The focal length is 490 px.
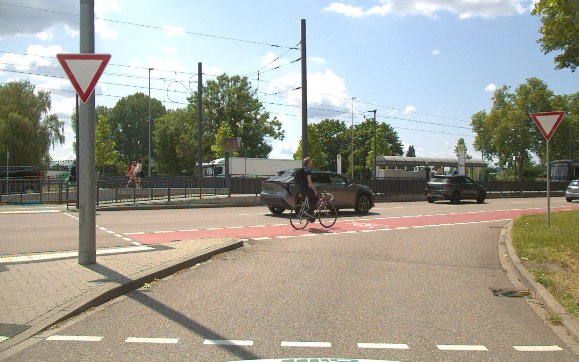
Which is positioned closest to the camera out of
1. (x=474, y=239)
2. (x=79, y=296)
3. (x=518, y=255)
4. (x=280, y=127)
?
(x=79, y=296)

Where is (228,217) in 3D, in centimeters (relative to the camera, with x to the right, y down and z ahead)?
(-222, 128, 1642)

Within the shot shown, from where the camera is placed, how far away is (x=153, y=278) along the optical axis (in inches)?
272

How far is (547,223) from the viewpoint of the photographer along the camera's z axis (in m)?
13.7

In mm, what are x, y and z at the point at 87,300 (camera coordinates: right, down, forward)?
(-2396, 1352, 5629)

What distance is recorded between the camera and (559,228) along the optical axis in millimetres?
12456

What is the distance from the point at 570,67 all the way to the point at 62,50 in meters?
30.7

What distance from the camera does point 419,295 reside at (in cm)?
645

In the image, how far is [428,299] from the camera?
628cm

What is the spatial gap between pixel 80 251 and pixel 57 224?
16.1 ft

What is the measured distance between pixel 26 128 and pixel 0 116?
710 cm

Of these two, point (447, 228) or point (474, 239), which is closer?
point (474, 239)

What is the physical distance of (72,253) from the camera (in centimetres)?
906

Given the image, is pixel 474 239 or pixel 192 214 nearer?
pixel 474 239

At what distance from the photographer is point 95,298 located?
5.67 metres

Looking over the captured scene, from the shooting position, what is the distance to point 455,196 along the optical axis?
87.3 ft

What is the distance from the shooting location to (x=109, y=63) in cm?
754

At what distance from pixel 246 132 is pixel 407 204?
161ft

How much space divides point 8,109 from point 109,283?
68780 mm

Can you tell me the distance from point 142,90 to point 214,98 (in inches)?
2462

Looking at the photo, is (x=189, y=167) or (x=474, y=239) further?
(x=189, y=167)

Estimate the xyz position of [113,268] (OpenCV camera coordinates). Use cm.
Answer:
(-269, 129, 724)

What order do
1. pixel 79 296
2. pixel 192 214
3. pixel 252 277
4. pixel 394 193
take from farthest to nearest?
1. pixel 394 193
2. pixel 192 214
3. pixel 252 277
4. pixel 79 296
